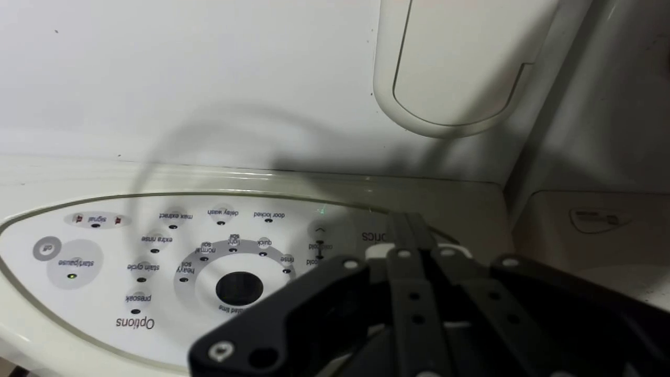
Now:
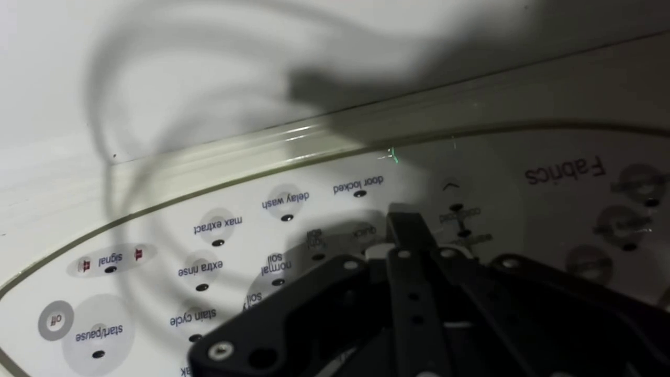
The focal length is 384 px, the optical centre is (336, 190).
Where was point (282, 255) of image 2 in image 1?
[211, 244]
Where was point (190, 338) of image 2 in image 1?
[138, 279]
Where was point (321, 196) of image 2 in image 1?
[245, 215]
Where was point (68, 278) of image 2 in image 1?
[63, 223]
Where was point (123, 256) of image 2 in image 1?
[107, 219]
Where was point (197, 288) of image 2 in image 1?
[151, 250]
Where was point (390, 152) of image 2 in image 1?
[293, 201]
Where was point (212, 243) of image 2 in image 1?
[169, 226]
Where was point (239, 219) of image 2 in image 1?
[191, 216]
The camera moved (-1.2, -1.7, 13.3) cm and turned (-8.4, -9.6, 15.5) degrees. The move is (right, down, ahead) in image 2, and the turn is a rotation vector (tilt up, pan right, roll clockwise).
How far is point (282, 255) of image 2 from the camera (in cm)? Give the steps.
Match in image 1: (211, 244)
Lens distortion: small
Corrected for the turn = (211, 244) rotated by (8.4, 9.6, -15.5) degrees = (290, 208)
Parallax in y = 208 − 255 = -47 px
Pixels from centre = 208 − 190 = 18 px
Depth = (focal length × move down − pixels from centre × move ahead) / parallax = (384 × (-1.7) − 18 × 13.3) / (-47) = (-652.8 − 239.4) / (-47) = -892.2 / (-47) = 19.0 cm
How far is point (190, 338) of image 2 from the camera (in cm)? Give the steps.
Match in image 1: (138, 279)
Lens distortion: small
Corrected for the turn = (138, 279) rotated by (8.4, 9.6, -15.5) degrees = (238, 255)
Parallax in y = 255 − 338 = -83 px
Pixels from centre = 255 − 190 = 65 px
Depth = (focal length × move down − pixels from centre × move ahead) / parallax = (384 × (-1.7) − 65 × 13.3) / (-83) = (-652.8 − 864.5) / (-83) = -1517.3 / (-83) = 18.3 cm
